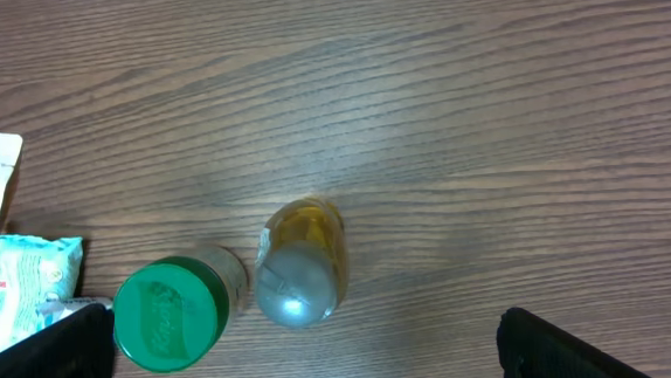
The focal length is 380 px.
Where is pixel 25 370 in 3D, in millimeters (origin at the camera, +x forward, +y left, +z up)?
(63, 55, -32)

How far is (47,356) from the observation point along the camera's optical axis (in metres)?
0.069

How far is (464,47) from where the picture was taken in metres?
0.307

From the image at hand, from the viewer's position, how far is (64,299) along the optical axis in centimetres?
28.1

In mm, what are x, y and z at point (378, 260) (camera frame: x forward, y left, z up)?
(304, -34, -57)

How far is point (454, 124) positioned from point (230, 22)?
0.654ft

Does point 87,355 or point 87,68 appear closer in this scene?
point 87,355

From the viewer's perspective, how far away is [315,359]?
0.995ft

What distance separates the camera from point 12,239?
0.277 metres

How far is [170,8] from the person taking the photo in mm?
305

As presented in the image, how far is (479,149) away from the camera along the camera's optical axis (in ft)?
1.003

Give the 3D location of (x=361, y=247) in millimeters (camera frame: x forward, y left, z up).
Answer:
(304, -21, -47)

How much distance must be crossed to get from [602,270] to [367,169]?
7.88 inches

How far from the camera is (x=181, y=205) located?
30.4 cm

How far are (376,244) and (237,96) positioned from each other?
0.538 feet

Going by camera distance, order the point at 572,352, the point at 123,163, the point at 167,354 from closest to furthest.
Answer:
the point at 572,352 → the point at 167,354 → the point at 123,163

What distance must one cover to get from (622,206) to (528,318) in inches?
11.23

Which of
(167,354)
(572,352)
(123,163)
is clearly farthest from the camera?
(123,163)

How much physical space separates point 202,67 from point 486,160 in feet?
0.793

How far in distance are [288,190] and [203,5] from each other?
16.8cm

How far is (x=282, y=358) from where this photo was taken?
0.303 m

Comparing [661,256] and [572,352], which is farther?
[661,256]
